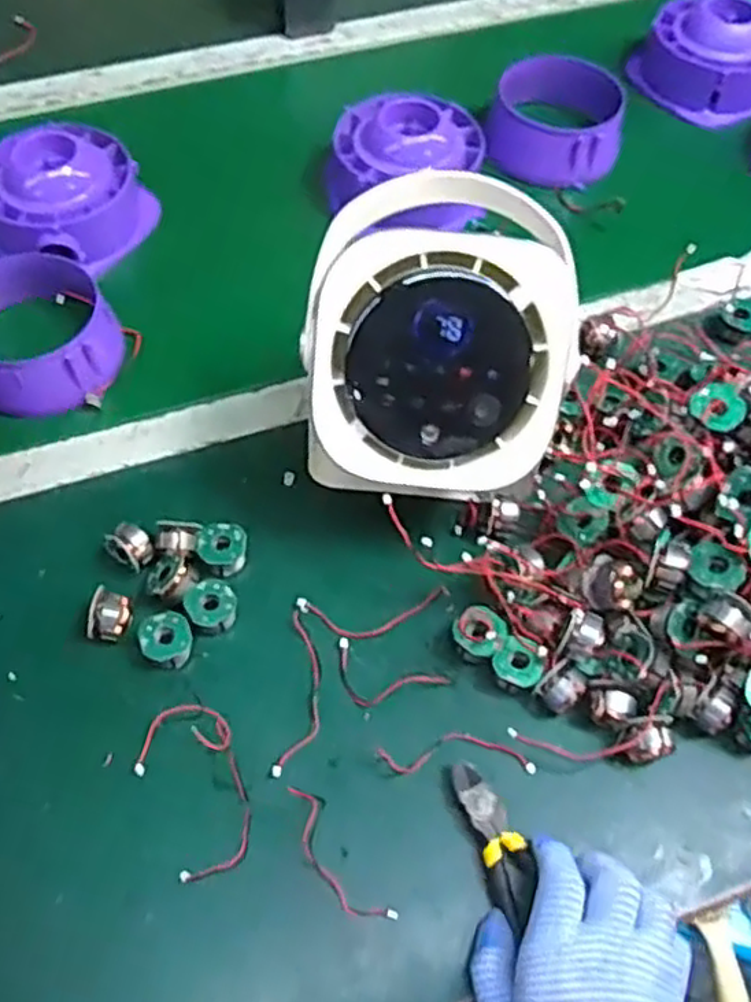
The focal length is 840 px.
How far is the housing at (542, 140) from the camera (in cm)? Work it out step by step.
Endpoints: (484, 122), (623, 122)
Physical span ≈ 12.7 cm
Span in pixels = 623 − 484 = 139 px
Distance from the camera = focal length × physical span ÷ span in pixels = 840 × 12.7 ÷ 139 = 76.7 cm
